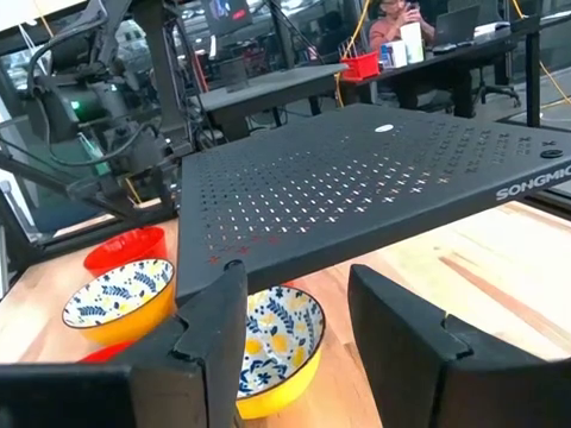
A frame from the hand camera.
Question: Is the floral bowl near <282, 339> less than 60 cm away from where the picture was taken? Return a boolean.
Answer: True

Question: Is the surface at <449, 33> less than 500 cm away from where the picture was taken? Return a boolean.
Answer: True

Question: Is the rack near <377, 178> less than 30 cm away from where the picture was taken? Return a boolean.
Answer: True

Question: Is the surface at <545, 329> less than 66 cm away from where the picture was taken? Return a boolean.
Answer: True

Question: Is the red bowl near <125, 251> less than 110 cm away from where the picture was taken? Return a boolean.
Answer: True

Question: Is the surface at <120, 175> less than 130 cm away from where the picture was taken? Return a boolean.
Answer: True

